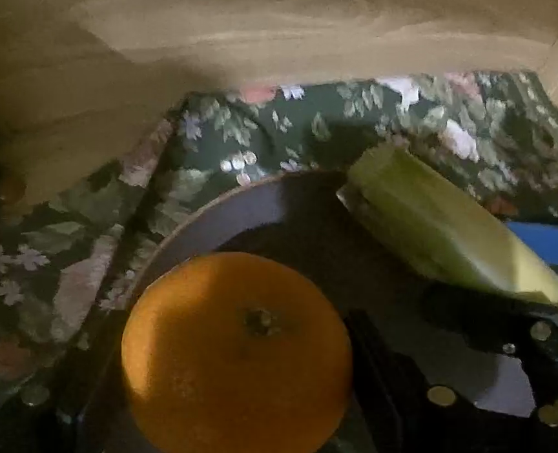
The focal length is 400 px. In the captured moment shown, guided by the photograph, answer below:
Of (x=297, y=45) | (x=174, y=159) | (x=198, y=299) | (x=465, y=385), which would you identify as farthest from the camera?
(x=297, y=45)

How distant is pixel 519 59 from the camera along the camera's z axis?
1.051ft

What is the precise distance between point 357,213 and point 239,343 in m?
0.076

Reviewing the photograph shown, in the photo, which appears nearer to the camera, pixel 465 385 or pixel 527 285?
pixel 527 285

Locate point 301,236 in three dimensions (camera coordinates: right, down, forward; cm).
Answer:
(0.9, 0.4, 16.5)

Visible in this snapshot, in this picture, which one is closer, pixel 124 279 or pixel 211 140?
pixel 124 279

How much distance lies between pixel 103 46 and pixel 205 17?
5.8 centimetres

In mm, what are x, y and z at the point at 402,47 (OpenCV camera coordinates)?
(92, -129, 260)

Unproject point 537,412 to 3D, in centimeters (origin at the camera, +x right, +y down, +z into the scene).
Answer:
(5.9, 4.1, 6.8)

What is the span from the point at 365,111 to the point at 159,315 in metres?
0.203

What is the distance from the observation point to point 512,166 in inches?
10.09

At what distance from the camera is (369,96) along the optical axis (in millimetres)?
246

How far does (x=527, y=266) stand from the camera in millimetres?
121

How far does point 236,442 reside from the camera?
0.250 ft

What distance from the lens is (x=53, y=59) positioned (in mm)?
171

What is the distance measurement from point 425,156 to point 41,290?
8.62 inches

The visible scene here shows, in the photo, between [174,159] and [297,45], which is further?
[297,45]

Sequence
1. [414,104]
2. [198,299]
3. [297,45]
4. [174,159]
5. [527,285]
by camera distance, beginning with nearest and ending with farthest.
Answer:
[198,299] → [527,285] → [174,159] → [297,45] → [414,104]

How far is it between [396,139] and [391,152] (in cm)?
11.2

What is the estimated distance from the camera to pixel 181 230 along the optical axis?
0.143 m

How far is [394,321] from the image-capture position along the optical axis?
156 millimetres

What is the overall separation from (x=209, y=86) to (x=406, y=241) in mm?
157

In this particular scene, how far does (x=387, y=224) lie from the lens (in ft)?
0.449
